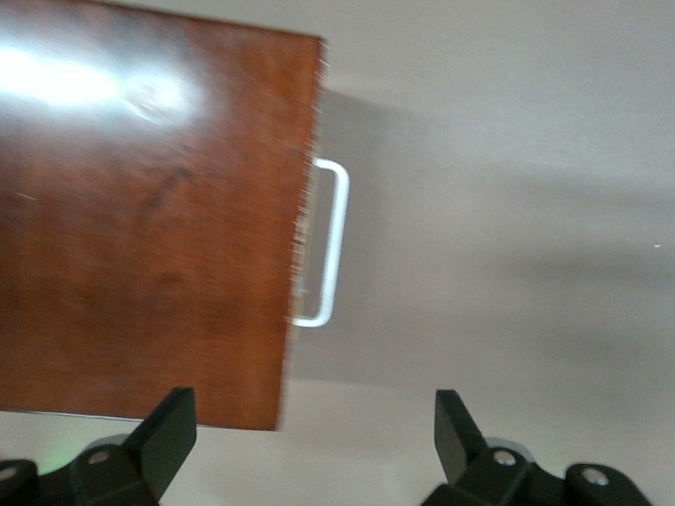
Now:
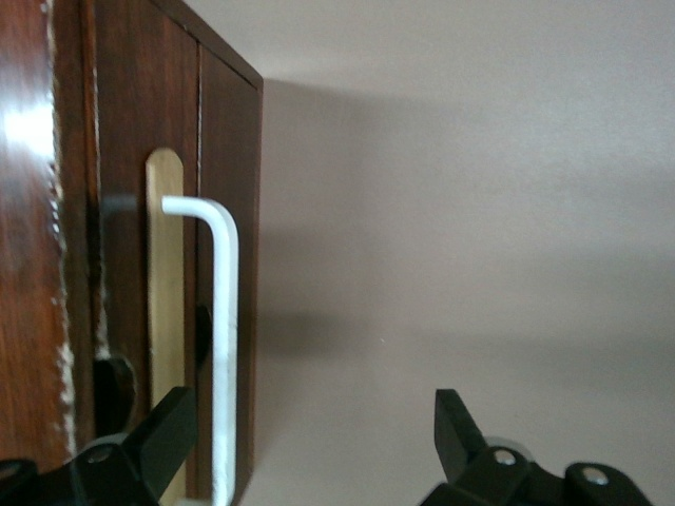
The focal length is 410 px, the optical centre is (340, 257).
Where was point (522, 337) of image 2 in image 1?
[453, 252]
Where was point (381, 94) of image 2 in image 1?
[386, 105]
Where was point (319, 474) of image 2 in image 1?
[329, 337]
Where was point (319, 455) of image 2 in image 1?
[330, 325]
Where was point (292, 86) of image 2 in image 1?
[333, 94]
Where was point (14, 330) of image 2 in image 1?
[284, 206]
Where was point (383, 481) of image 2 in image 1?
[369, 339]
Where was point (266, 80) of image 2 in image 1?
[317, 88]
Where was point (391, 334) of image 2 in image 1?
[381, 249]
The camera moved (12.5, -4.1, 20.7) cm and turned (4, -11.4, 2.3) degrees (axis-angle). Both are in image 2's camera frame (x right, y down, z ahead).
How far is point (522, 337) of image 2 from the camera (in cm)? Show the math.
Same point in image 1: (453, 252)
Lens distortion: small
With the camera's turn undone = (453, 252) rotated by (-4, 11.4, -2.3) degrees = (548, 275)
Parallax in y = 275 - 337 = -62 px
Pixels from centre = 275 - 257 = 18 px
Depth = (focal length · move down - pixels from centre · move ahead) / parallax = (410 · (-4.1) - 18 · 20.7) / (-62) = (-1681 - 372.6) / (-62) = -2053.6 / (-62) = 33.1 cm
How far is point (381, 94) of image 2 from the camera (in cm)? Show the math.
Same point in image 1: (386, 105)
Lens distortion: small
With the camera's turn undone = (386, 105) rotated by (-4, 11.4, -2.3) degrees = (464, 128)
Parallax in x = 464 - 381 = 83 px
Pixels from centre = 464 - 340 = 124 px
Depth = (focal length · move right - pixels from centre · move ahead) / parallax = (410 · 12.5 - 124 · 20.7) / 83 = (5125 - 2566.8) / 83 = 2558.2 / 83 = 30.8 cm
